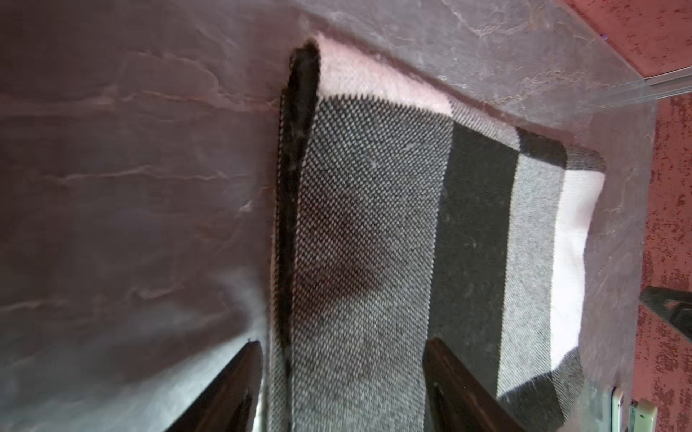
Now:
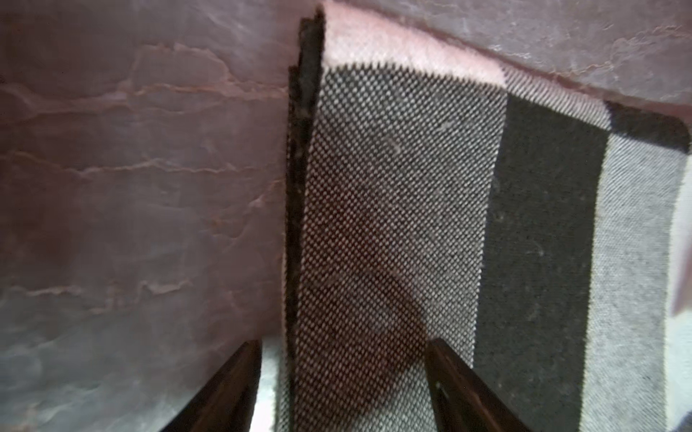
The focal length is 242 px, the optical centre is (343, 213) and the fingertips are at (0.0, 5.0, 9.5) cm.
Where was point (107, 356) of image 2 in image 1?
[93, 367]
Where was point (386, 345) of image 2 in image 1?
[363, 327]
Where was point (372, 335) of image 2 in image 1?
[352, 319]
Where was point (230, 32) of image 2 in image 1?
[219, 45]
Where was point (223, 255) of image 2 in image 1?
[214, 258]
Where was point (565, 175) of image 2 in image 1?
[490, 185]
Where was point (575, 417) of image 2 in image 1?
[495, 367]
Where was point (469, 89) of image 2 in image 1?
[427, 118]
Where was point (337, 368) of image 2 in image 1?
[325, 349]
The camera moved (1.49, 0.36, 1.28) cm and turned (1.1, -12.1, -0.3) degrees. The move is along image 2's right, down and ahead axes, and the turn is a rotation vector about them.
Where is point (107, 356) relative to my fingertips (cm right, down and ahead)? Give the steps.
Match in image 1: (93, 367)
Lens distortion: small
With the camera's turn undone = (93, 367) rotated by (-1.1, 12.1, 0.3) degrees = (178, 347)
Disparity in x = 178 − 107 = 71 px
Pixels from centre = 178 − 343 = -165 px
Depth = (focal length × move right − pixels from centre × move ahead) / disparity = (242 × 1.49 − (-165) × 1.28) / 71 = (360.58 − (-211.2)) / 71 = 571.78 / 71 = 8.1 cm
Right of the camera ≈ -7.9 cm
Down from the camera ≈ 4.5 cm
From the fingertips = (right, down, depth) − fingertips = (-7.9, 4.5, 8.1) − (0.0, 5.0, 9.5) = (-7.9, -0.5, -1.4) cm
Between the fingers? no
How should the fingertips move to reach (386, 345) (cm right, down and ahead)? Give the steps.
Match in image 1: (363, 327)
Lens distortion: small
With the camera's turn undone = (363, 327) rotated by (-1.1, 12.1, 0.3) degrees = (416, 338)
Disparity in x = 416 − 386 = 30 px
Pixels from centre = 416 − 343 = 73 px
Depth = (focal length × move right − pixels from centre × move ahead) / disparity = (242 × 1.49 − 73 × 1.28) / 30 = (360.58 − 93.44) / 30 = 267.14 / 30 = 8.9 cm
Right of the camera ≈ 1.6 cm
Down from the camera ≈ 4.6 cm
From the fingertips = (right, down, depth) − fingertips = (1.6, 4.6, 8.9) − (0.0, 5.0, 9.5) = (1.6, -0.4, -0.6) cm
Between the fingers? yes
